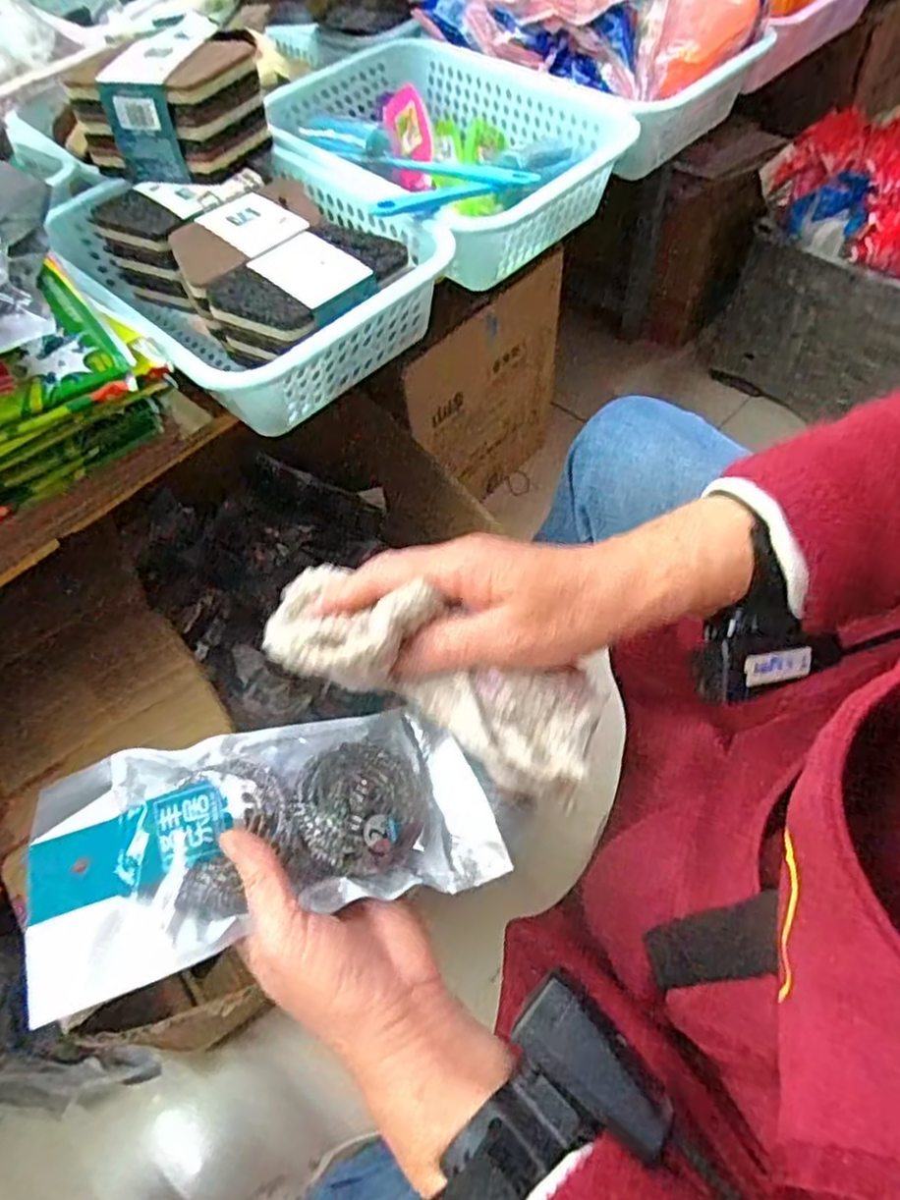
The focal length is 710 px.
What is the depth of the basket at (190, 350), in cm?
57.5
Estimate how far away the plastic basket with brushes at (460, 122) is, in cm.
66.0
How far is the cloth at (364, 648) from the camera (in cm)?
31.5
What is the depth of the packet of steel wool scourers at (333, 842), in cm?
35.5
